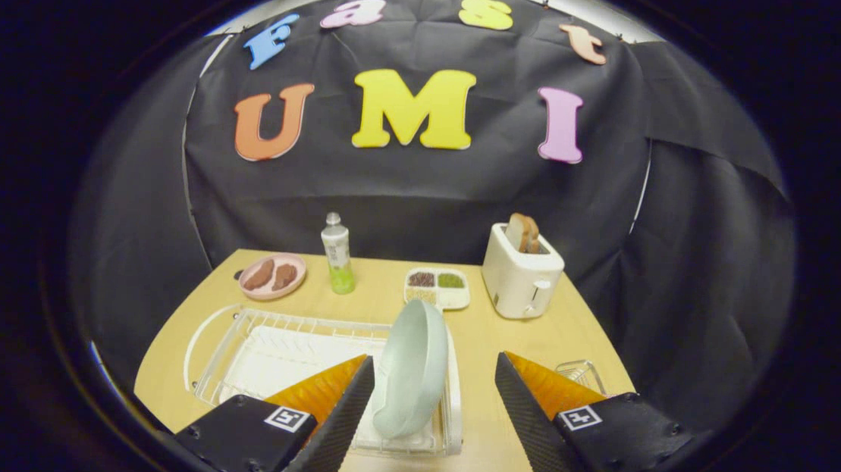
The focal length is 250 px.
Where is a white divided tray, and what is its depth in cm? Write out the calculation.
Position in the image: (437, 286)
Edges: (404, 285), (469, 291)
Apparent size = √((469 - 404)² + (291 - 285)²) = 65 px
Real size ≈ 15.9 cm
Depth = focal length · real size / apparent size = 250 · 15.9 / 65 = 61.2 cm
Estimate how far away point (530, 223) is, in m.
0.502
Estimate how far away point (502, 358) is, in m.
0.136
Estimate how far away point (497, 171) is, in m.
0.667
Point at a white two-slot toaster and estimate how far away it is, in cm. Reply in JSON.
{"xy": [520, 270], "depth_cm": 45.3}
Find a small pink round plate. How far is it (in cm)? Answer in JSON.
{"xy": [272, 276], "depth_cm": 55.6}
